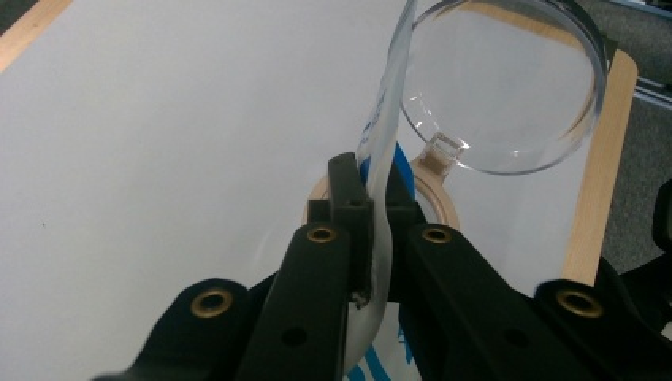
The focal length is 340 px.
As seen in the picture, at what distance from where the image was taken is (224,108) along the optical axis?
30.0 cm

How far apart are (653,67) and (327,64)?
1.31m

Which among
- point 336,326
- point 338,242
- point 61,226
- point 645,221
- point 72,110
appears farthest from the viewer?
point 645,221

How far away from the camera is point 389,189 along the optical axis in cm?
9.8

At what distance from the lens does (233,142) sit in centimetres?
28.9

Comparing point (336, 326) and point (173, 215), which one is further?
point (173, 215)

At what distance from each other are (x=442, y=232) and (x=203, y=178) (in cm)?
23.8

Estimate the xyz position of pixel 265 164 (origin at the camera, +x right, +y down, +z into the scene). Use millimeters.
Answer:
(-57, -21, 283)

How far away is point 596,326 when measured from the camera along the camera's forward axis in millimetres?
56

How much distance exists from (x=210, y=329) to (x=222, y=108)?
273 mm

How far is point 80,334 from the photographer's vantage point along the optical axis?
0.769ft

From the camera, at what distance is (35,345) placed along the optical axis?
23.1 centimetres

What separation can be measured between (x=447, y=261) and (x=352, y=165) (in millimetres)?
54

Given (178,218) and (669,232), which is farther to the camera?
(669,232)

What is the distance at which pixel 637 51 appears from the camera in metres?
1.11

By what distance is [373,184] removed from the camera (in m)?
0.10

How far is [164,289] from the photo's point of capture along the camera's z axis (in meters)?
0.25

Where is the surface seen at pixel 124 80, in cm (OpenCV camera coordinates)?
(-19.0, -9.9, 30.8)

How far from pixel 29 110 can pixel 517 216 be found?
42.3cm

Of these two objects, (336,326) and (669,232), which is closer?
(336,326)

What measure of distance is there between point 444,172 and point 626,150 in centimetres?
118.5

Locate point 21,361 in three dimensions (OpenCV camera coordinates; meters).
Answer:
(-0.209, 0.114, 0.228)

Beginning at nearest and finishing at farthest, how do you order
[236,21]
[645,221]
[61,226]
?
[61,226] → [236,21] → [645,221]
